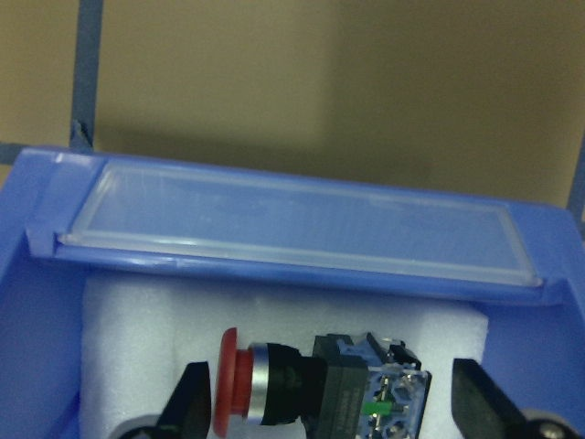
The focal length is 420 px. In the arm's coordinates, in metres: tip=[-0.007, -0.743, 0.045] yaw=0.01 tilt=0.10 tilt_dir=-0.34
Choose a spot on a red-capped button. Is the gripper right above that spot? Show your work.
Red-capped button: at (311, 393)
Where the gripper would land: (327, 373)
Gap right in the image ≈ -0.008 m
Gap up in the image ≈ -0.004 m
Image right, in the arm's axes = (cos(yaw), sin(yaw)) = (cos(0.01), sin(0.01)) = (1.000, 0.010)
Image up, in the arm's axes = (-sin(yaw), cos(yaw)) = (-0.010, 1.000)
Move = gap right × image right + gap up × image up = -0.008 × (1.000, 0.010) + (-0.004) × (-0.010, 1.000) = (-0.008, -0.004) m
Goal = tip + move = (-0.007, -0.743) + (-0.008, -0.004) = (-0.015, -0.747) m
Distance to move = √((-0.008)² + (-0.004)²) = 0.009 m
Lined up (within 0.02 m)? 0.009 < 0.02, so yes
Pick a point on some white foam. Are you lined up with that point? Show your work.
White foam: at (137, 321)
Where the gripper would land: (327, 373)
Gap right in the image ≈ -0.076 m
Gap up in the image ≈ 0.016 m
Image right, in the arm's axes = (cos(yaw), sin(yaw)) = (cos(0.01), sin(0.01)) = (1.000, 0.010)
Image up, in the arm's axes = (-sin(yaw), cos(yaw)) = (-0.010, 1.000)
Move = gap right × image right + gap up × image up = -0.076 × (1.000, 0.010) + 0.016 × (-0.010, 1.000) = (-0.076, 0.015) m
Goal = tip + move = (-0.007, -0.743) + (-0.076, 0.015) = (-0.083, -0.728) m
Distance to move = √((-0.076)² + 0.015²) = 0.077 m
Lined up (within 0.02 m)? 0.077 ≥ 0.02, so no
